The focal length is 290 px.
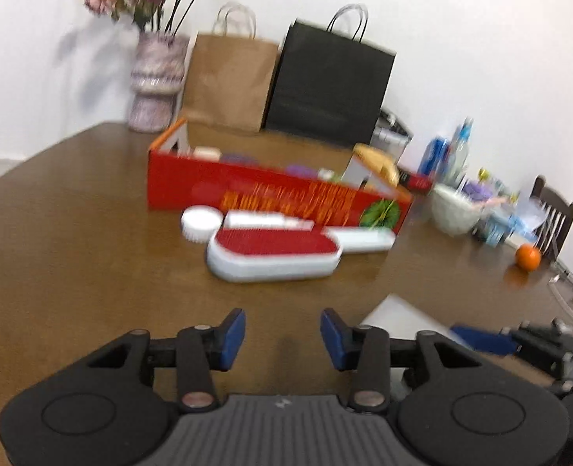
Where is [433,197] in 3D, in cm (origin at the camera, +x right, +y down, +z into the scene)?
(29.2, -7.2, 52.8)

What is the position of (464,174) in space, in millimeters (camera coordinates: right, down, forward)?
(608, -204, 853)

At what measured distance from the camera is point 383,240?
0.347m

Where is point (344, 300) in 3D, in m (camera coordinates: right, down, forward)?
(0.052, 0.061, 0.258)

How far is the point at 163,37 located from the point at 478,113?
0.927 metres

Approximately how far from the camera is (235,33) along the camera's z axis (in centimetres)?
59.7

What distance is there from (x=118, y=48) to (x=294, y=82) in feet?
1.609

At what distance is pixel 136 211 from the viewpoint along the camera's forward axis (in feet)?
0.967

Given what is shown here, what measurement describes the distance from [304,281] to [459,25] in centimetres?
90.3

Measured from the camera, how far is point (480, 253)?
0.484 meters

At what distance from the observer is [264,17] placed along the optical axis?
1.912ft

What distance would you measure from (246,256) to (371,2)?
76.2 centimetres

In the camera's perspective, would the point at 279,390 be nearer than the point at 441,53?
Yes

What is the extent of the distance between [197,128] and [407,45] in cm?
61.8

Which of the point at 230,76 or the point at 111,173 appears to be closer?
the point at 111,173

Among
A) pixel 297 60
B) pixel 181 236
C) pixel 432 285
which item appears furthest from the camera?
pixel 297 60

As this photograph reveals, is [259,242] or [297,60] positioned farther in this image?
[297,60]

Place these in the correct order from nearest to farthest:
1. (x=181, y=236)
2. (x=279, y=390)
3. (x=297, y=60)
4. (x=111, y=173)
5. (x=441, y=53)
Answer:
1. (x=279, y=390)
2. (x=181, y=236)
3. (x=111, y=173)
4. (x=297, y=60)
5. (x=441, y=53)

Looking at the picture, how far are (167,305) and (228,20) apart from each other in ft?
2.281

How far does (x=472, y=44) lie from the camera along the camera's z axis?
24.66 inches

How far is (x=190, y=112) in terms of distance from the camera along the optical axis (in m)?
0.637

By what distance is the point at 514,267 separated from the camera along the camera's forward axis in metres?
0.480

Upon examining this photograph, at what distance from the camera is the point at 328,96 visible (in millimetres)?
607
